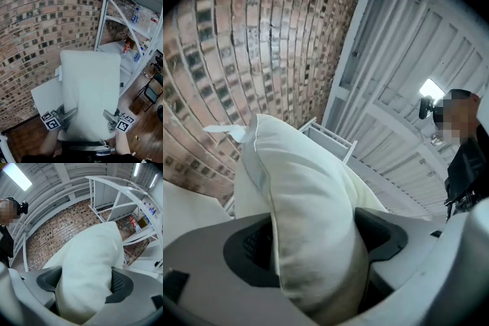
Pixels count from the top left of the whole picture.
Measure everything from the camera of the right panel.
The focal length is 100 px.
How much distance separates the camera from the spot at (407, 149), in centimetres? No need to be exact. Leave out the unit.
171
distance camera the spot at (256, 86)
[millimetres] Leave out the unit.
345
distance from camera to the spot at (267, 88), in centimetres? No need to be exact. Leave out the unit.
40
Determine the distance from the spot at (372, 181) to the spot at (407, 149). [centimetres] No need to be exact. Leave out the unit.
133
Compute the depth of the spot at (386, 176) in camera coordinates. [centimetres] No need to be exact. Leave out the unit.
260
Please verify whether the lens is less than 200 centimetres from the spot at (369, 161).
nope
